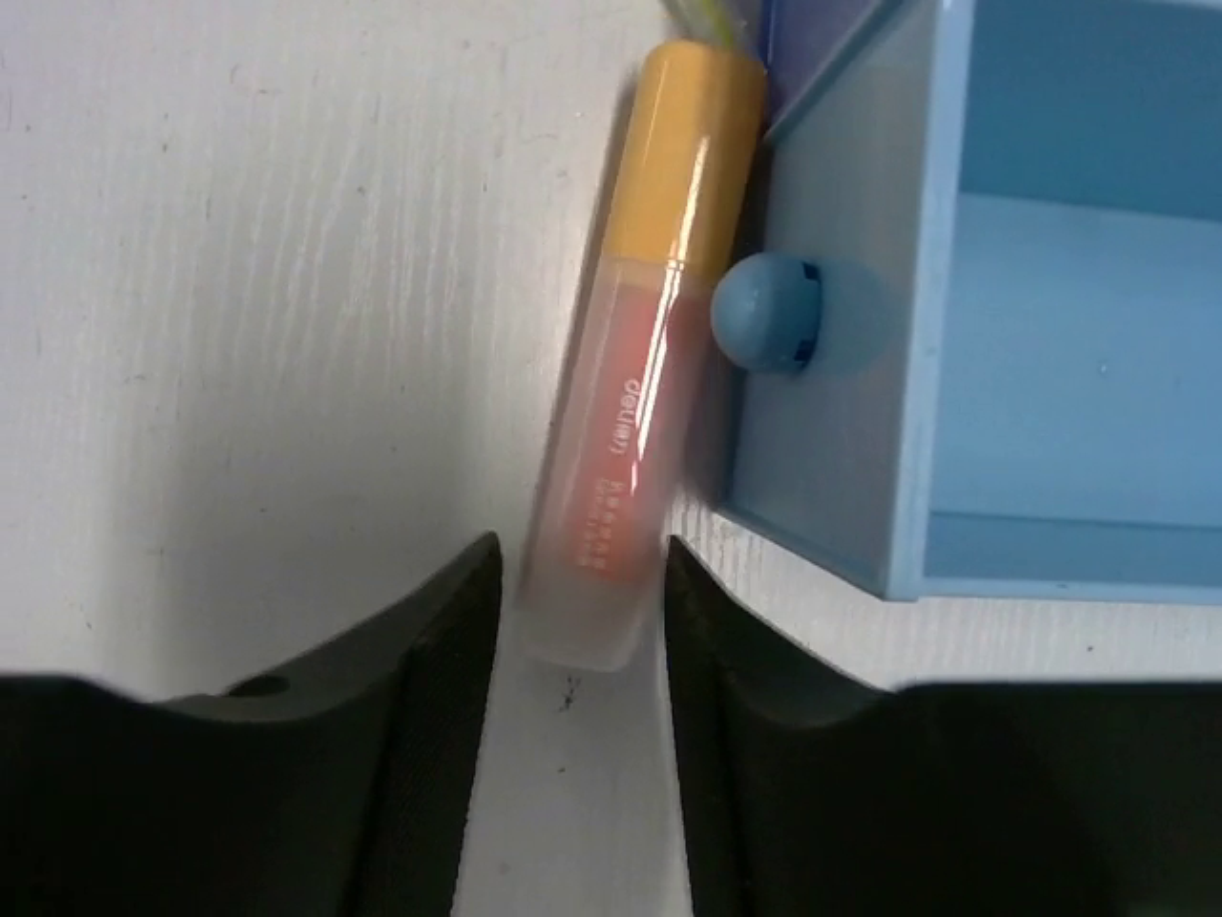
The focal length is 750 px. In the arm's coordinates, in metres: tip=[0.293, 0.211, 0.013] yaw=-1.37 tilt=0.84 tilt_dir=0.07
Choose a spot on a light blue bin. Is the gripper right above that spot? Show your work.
Light blue bin: pixel (999, 167)
Going straight down, the gripper lands at: (579, 553)
Offset right in the picture ≈ 0.080 m
Offset up in the picture ≈ 0.077 m
Picture right, in the arm's axes = (cos(yaw), sin(yaw)) = (cos(-1.37), sin(-1.37)) = (0.199, -0.980)
Picture up, in the arm's axes = (-sin(yaw), cos(yaw)) = (0.980, 0.199)
Move = offset right · picture right + offset up · picture up = 0.080 · (0.199, -0.980) + 0.077 · (0.980, 0.199) = (0.091, -0.063) m
Target = tip + move = (0.293, 0.211) + (0.091, -0.063) = (0.384, 0.148) m
Distance to move = √(0.091² + (-0.063)²) = 0.111 m
Lined up (within 0.02 m)? 0.111 ≥ 0.02, so no
